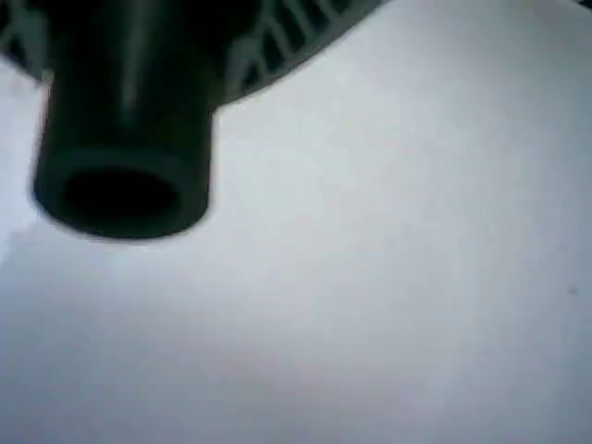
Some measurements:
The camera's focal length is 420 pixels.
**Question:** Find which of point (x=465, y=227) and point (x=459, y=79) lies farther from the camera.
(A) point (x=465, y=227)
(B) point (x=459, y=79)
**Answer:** (A) point (x=465, y=227)

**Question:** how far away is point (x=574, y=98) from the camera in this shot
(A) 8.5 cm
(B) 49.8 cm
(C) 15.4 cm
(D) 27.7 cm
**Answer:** (C) 15.4 cm

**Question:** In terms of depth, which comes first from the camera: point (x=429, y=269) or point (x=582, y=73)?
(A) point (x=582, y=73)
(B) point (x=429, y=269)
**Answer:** (A) point (x=582, y=73)

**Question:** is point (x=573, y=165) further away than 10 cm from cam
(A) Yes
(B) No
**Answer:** (A) Yes

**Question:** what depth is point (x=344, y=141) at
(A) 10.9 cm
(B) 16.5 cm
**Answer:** (B) 16.5 cm

